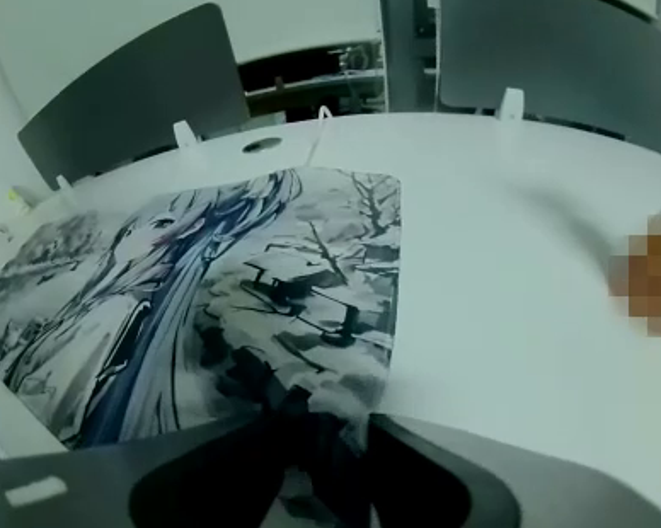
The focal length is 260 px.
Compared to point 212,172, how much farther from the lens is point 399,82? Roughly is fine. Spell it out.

twenty-one centimetres

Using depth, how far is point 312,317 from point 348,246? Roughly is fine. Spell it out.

five centimetres

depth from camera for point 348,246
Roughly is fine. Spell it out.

sixteen centimetres

